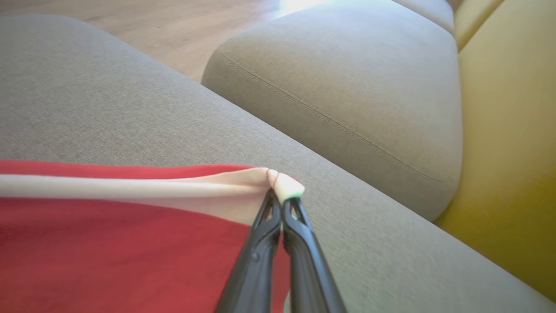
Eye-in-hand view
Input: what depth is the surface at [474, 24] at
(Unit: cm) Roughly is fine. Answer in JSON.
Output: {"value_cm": 77}
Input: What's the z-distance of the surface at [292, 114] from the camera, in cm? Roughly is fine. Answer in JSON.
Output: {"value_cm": 41}
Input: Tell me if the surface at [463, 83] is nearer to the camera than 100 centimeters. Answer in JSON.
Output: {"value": true}
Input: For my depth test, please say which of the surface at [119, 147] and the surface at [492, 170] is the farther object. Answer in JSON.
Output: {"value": "surface at [492, 170]"}
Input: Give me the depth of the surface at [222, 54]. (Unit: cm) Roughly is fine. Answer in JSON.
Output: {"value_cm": 45}
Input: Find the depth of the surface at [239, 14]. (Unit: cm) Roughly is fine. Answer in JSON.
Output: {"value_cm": 149}
